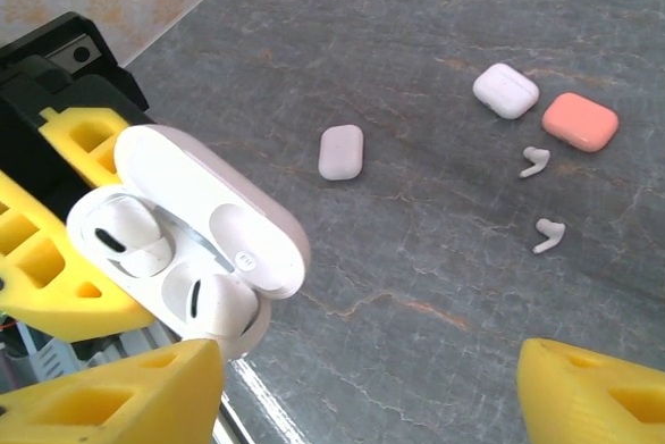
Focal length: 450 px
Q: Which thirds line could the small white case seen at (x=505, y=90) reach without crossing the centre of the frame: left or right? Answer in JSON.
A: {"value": "right"}
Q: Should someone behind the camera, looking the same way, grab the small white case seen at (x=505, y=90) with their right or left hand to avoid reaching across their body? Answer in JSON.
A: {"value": "right"}
